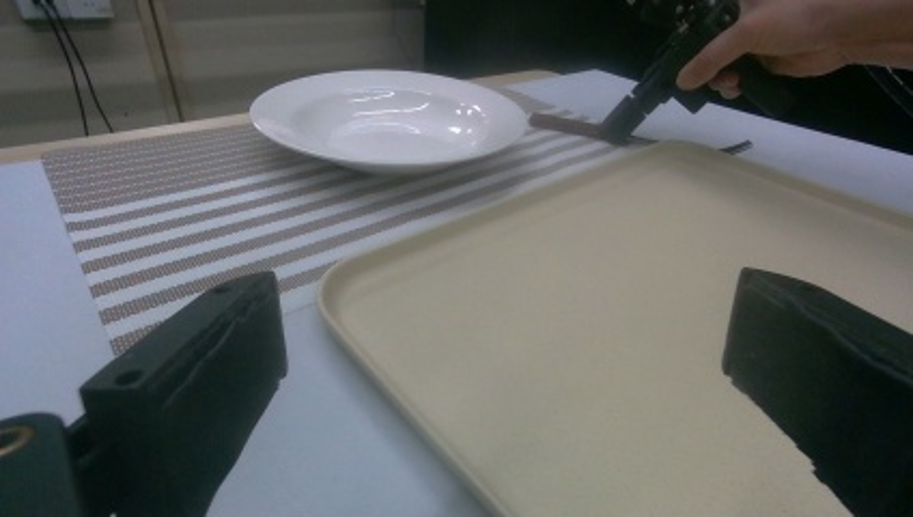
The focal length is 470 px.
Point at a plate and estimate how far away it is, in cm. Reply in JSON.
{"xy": [382, 121], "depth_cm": 41.9}
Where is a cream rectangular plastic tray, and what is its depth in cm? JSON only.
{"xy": [530, 322], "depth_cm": 22.7}
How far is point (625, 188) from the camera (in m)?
0.358
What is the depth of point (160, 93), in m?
1.290
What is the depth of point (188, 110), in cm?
135.6
